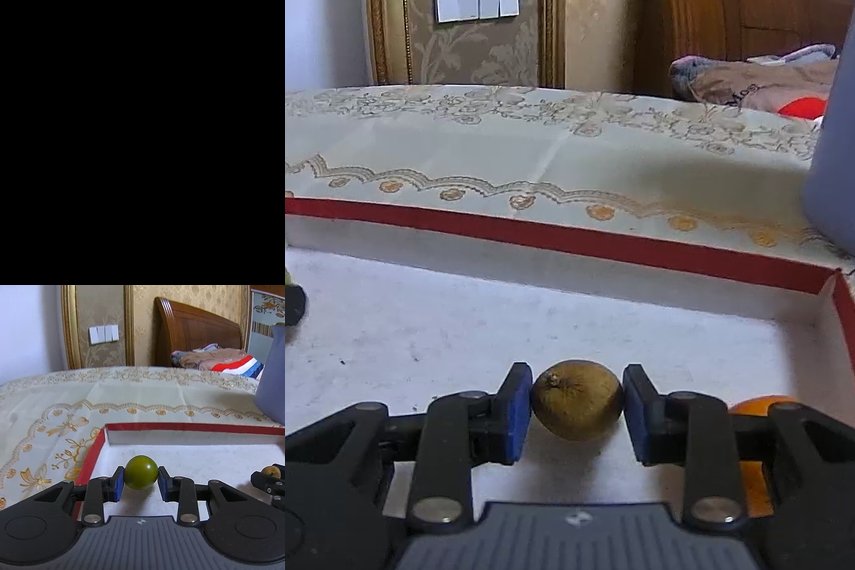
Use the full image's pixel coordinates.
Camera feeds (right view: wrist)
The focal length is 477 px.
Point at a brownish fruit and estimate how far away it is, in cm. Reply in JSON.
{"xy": [576, 400], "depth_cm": 13.1}
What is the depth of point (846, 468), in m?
0.060
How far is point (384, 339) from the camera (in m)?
0.206
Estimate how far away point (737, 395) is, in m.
0.183
